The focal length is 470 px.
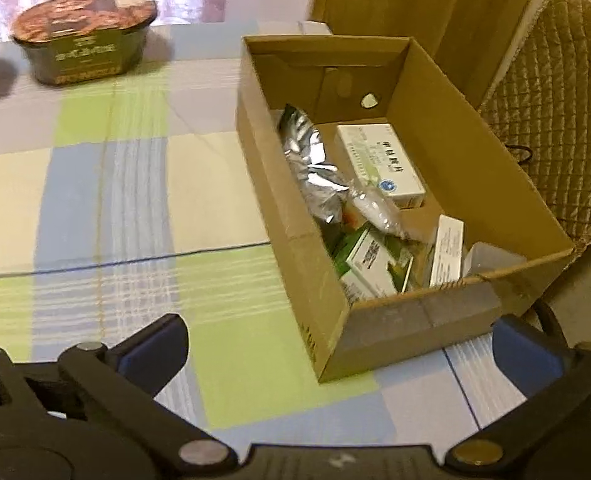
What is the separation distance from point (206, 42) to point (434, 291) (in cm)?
55.0

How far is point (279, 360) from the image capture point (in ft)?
1.273

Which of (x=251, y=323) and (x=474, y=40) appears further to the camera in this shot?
(x=474, y=40)

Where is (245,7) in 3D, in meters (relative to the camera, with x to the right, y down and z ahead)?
(-0.153, -0.646, 1.196)

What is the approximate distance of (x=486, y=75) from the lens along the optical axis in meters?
0.998

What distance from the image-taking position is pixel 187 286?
0.419m

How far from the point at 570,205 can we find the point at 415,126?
0.453 m

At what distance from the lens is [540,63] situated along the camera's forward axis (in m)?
0.819

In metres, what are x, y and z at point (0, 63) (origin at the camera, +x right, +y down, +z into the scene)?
(-0.459, -0.256, 0.577)

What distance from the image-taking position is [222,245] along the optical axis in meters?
0.452

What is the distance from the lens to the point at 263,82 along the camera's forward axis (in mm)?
512

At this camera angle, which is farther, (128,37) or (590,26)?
(590,26)

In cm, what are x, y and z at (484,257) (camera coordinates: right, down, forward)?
(16.6, 1.7, 39.0)

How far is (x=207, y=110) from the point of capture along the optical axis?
57.3 cm

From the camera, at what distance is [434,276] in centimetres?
42.8

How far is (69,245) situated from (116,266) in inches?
2.21

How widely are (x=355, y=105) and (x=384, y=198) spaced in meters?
0.219

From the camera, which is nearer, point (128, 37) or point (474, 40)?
point (128, 37)

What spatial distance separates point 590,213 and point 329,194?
594mm

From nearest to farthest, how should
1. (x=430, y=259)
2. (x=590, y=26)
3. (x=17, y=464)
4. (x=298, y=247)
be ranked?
(x=17, y=464) < (x=298, y=247) < (x=430, y=259) < (x=590, y=26)

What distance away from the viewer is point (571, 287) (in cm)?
92.2

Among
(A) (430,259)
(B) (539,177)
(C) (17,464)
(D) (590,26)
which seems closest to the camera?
(C) (17,464)

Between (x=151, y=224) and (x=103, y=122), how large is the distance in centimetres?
17.6
